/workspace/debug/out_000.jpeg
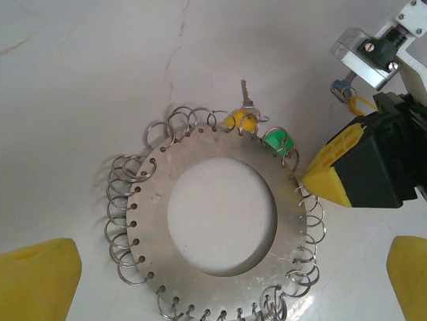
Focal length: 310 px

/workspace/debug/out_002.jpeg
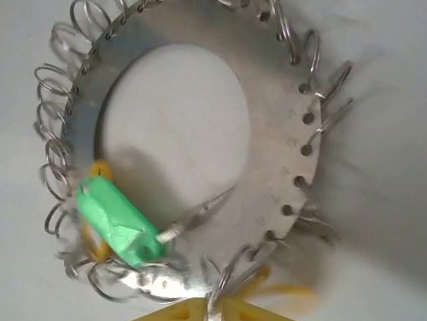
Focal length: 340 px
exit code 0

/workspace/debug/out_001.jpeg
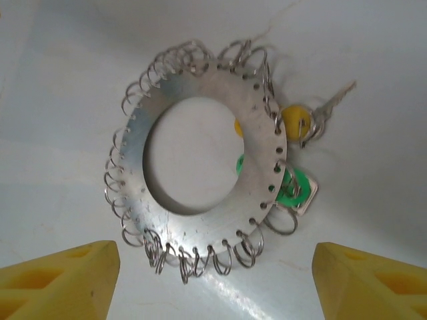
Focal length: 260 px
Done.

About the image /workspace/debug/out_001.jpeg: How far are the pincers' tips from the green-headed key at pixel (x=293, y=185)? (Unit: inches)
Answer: around 3.0 in
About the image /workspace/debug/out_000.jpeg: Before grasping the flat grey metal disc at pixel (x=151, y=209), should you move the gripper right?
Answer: no
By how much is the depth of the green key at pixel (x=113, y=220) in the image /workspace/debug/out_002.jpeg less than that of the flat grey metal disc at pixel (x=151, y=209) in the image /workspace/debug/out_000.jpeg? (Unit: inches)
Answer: 2.5 in
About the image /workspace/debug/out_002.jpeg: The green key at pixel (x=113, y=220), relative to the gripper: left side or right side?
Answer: left
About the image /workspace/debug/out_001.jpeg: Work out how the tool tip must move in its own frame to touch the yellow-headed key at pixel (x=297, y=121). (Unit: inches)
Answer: right: 1.9 in, up: 0.9 in and forward: 3.2 in
